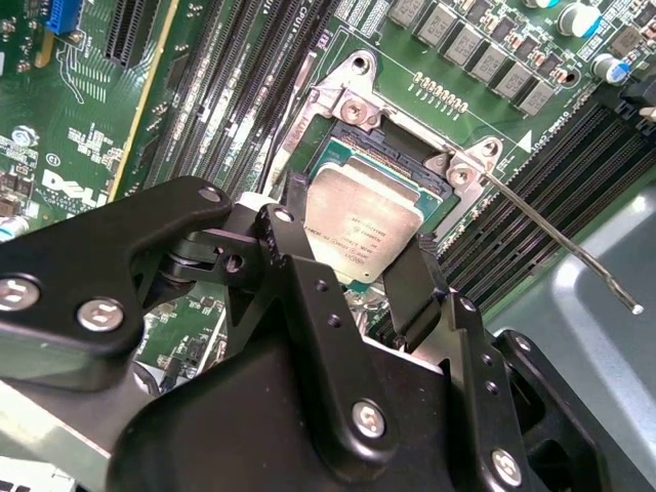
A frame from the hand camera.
The front-to-back separation from the thin steel locking lever at column 554, row 231 back to pixel column 549, row 196 is 4.2 cm.
The image puts pixel column 444, row 135 at a depth of 14.4 cm.
From the viewpoint of this photo, pixel column 43, row 78 is 13.6 cm away.
The distance from pixel column 518, row 192 to pixel column 338, row 349 is 11.7 cm.
Between pixel column 145, row 51 and pixel column 518, row 192, the one that lies farther from the camera is pixel column 518, row 192.
The depth of pixel column 438, row 200 is 15.3 cm.
